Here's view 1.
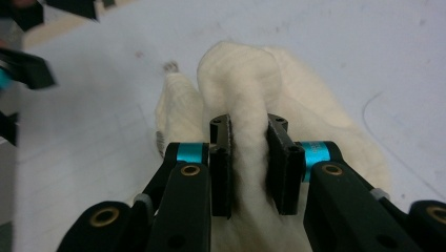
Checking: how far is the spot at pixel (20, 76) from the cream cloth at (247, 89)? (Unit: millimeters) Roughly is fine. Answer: ~137 mm
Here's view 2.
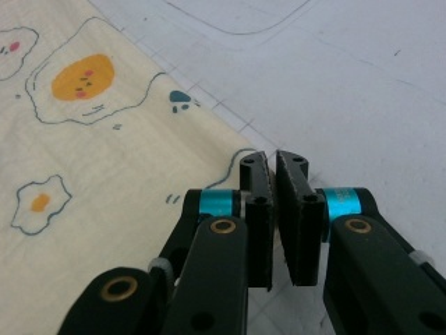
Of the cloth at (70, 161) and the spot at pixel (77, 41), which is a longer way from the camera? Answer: That's the spot at pixel (77, 41).
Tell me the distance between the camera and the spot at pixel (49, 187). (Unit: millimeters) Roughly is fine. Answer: Somewhere near 148 mm.
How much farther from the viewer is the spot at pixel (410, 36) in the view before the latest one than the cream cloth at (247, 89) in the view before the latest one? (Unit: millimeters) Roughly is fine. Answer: Around 104 mm deeper.
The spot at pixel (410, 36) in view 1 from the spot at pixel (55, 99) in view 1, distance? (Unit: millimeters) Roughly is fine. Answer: About 357 mm.
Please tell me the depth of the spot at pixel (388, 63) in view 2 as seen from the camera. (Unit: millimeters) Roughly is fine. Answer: It's roughly 132 mm from the lens.
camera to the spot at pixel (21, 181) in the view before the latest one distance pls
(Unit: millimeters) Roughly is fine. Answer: The depth is 192 mm.
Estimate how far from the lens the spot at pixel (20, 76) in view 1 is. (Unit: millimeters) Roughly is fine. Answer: About 137 mm from the camera.
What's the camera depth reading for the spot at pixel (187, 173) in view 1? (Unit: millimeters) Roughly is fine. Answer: 64 mm.
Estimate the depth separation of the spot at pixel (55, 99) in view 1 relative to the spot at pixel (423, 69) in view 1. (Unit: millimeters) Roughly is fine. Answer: It's 51 mm deeper.
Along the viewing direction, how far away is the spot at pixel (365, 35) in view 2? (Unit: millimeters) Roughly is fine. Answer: 143 mm.
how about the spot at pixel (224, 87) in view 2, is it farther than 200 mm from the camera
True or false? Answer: False
